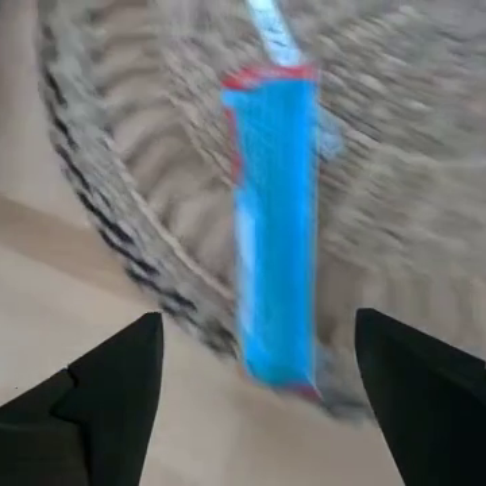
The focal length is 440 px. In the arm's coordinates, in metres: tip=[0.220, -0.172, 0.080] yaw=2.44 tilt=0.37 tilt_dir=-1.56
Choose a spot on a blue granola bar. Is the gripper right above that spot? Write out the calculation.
Blue granola bar: at (274, 222)
Going straight down, the gripper lands at: (282, 285)
Offset right in the picture ~ -0.004 m
Offset up in the picture ~ 0.024 m
Picture right, in the arm's axes = (cos(yaw), sin(yaw)) = (cos(2.44), sin(2.44)) = (-0.764, 0.645)
Picture up, in the arm's axes = (-sin(yaw), cos(yaw)) = (-0.645, -0.764)
Move = offset right * picture right + offset up * picture up = -0.004 * (-0.764, 0.645) + 0.024 * (-0.645, -0.764) = (-0.012, -0.021) m
Target = tip + move = (0.220, -0.172) + (-0.012, -0.021) = (0.208, -0.193) m
Distance to move = sqrt((-0.012)**2 + (-0.021)**2) = 0.024 m
Lined up (within 0.02 m)? 0.024 >= 0.02, so no
